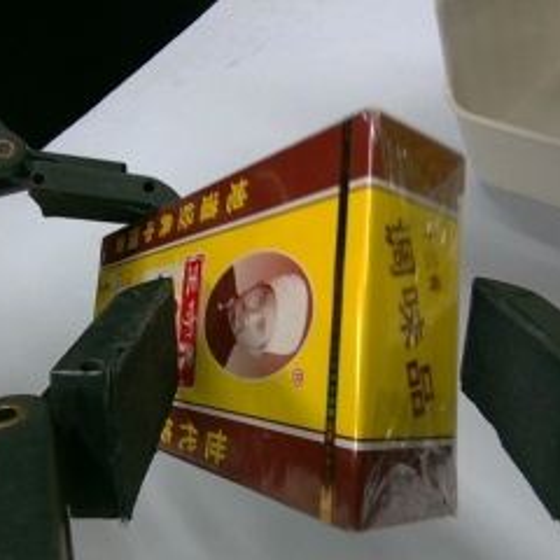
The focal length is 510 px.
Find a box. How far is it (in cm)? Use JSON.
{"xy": [306, 250], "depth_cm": 6.6}
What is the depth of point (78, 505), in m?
0.082
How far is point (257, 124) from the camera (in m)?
0.354
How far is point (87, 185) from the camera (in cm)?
11.3
